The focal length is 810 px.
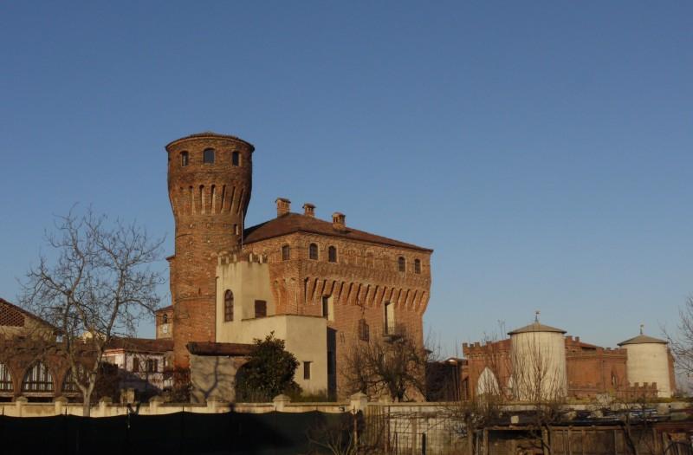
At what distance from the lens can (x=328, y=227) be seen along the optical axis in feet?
155

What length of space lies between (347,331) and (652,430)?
1002 inches

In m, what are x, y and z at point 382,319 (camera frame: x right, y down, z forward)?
(2.11, 5.38, 47.19)

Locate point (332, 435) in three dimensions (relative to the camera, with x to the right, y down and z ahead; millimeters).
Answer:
(-461, 6702, 25953)

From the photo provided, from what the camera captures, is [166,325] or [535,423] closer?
[535,423]

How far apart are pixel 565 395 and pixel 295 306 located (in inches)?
632

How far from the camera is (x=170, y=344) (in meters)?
49.3

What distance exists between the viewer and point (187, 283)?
43.9 metres

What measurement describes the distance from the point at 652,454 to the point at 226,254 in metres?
28.0

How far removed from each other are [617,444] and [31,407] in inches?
902

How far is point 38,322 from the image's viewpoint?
32562mm

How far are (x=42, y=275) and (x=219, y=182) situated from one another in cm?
1611

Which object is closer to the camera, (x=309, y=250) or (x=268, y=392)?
(x=268, y=392)

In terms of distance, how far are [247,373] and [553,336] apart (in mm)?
14279

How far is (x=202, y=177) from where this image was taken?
144 ft

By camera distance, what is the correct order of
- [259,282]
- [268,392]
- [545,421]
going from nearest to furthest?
[545,421] → [268,392] → [259,282]

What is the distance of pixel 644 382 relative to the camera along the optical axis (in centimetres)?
3941

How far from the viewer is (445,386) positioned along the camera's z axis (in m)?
44.2

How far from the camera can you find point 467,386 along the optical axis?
186 ft

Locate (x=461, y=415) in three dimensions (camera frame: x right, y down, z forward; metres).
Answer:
(3.56, 5.84, 25.00)

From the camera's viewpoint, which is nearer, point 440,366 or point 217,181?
point 217,181

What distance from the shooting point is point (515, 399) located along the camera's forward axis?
29422mm

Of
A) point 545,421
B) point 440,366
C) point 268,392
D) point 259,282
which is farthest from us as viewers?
point 440,366
